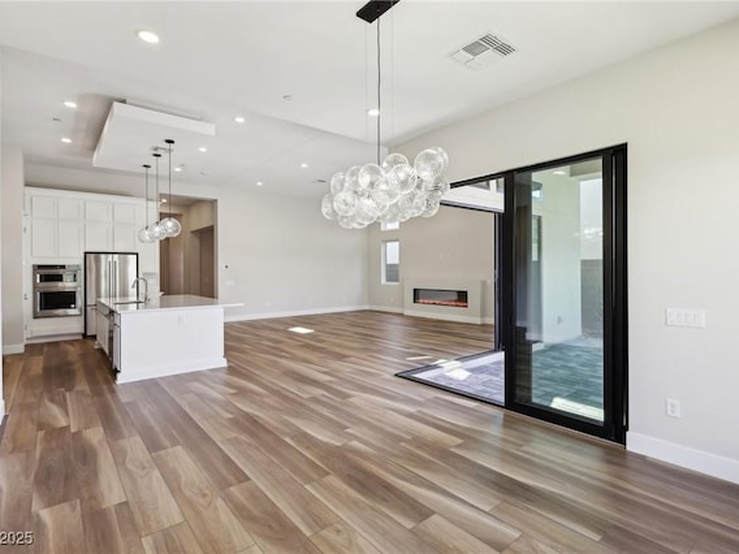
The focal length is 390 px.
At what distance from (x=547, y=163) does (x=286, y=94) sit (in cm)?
248

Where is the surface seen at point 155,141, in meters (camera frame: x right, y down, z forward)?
(-2.92, -1.85, 5.39)

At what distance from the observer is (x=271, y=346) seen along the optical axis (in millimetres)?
6897

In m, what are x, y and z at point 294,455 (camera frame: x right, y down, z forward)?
(-0.55, 1.31, 2.88)

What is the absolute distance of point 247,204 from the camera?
10446 mm

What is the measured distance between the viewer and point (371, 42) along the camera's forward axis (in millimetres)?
2844

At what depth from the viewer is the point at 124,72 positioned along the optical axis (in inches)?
131

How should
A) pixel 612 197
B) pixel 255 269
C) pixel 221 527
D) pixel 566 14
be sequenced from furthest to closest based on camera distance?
1. pixel 255 269
2. pixel 612 197
3. pixel 566 14
4. pixel 221 527

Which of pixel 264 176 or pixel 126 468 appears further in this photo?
pixel 264 176

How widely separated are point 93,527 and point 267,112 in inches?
145

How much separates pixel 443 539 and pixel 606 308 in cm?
219

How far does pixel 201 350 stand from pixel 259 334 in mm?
2797

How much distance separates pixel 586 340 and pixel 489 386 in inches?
57.9

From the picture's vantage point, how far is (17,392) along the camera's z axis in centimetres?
439

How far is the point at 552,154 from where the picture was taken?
3415 mm

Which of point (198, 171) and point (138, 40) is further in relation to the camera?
point (198, 171)

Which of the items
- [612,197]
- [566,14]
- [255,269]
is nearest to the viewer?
[566,14]

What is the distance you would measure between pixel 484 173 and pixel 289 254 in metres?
8.10

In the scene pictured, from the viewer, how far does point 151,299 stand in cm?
613

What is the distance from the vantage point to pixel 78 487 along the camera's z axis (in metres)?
2.48

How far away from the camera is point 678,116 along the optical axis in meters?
2.73

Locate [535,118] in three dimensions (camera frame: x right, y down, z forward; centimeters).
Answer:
(151, -144, 355)

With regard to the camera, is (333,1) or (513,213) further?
(513,213)
